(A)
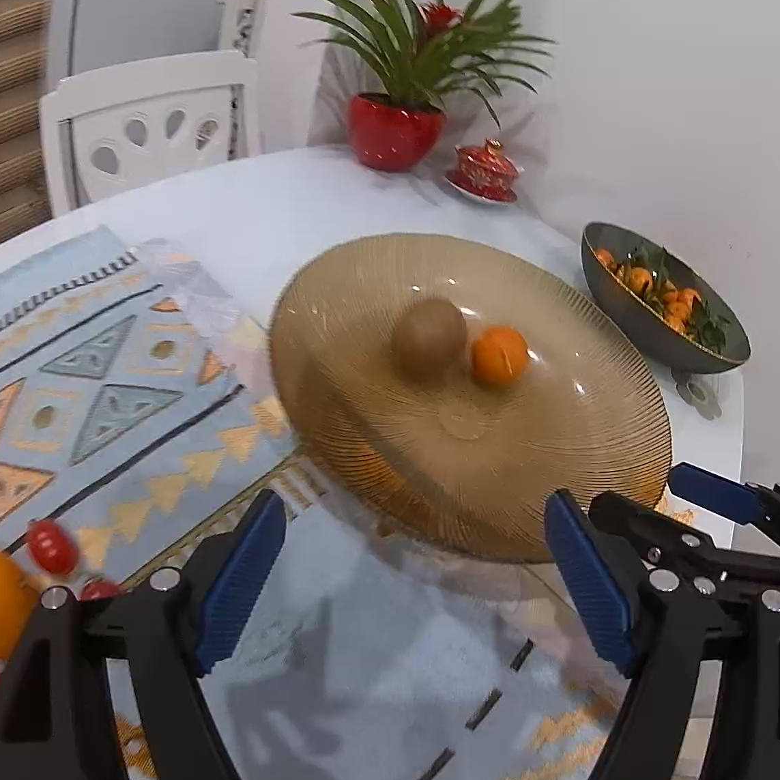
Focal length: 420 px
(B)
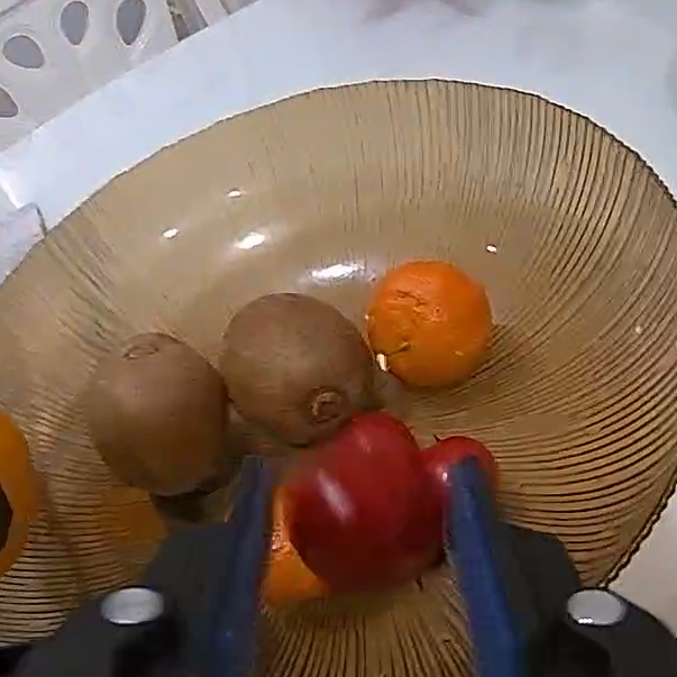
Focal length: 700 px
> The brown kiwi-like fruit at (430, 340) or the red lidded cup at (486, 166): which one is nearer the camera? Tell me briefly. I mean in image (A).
The brown kiwi-like fruit, it seems.
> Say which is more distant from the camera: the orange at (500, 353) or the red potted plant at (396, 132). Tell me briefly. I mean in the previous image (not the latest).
the red potted plant
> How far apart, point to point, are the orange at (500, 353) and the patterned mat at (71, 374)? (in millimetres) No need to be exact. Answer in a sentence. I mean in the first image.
They're about 314 millimetres apart.
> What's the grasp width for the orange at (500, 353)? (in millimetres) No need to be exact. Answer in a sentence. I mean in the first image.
I'd put it at 44 millimetres.
